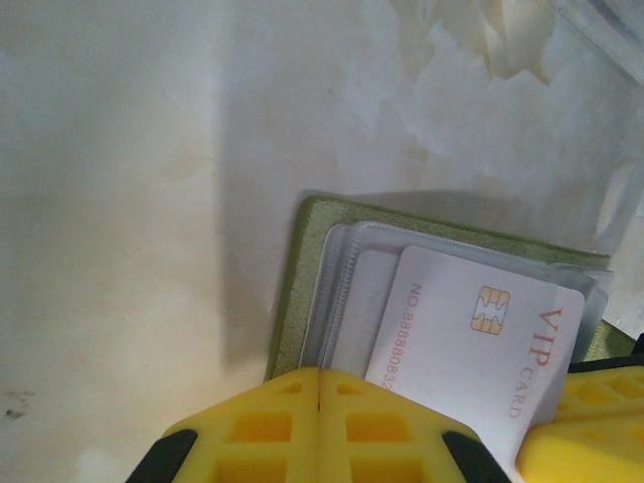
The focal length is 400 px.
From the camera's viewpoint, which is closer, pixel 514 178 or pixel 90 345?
pixel 90 345

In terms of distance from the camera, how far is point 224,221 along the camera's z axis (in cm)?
7.9

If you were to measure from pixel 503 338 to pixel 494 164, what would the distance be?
5.8cm

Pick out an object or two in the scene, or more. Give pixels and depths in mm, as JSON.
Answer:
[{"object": "card holder", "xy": [298, 272], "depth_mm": 90}, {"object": "white VIP card", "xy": [473, 342], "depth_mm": 97}]

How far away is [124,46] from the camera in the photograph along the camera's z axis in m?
0.06

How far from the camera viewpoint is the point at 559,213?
16.3 cm

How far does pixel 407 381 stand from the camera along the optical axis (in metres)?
0.10

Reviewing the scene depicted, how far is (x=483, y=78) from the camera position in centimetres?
11.4

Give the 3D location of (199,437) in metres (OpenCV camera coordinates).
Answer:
(-0.019, 0.031, 0.063)

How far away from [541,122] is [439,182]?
2.22 inches

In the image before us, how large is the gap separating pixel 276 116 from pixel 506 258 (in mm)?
71

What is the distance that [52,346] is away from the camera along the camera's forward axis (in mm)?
66

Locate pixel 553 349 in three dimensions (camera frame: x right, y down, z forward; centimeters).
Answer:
(6.1, 2.7, 10.0)

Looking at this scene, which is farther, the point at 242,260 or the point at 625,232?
the point at 625,232

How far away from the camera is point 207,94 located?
7.1cm

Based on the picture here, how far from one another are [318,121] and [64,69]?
0.05 meters

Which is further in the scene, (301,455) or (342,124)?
(342,124)

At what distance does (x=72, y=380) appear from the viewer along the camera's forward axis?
6.9 centimetres
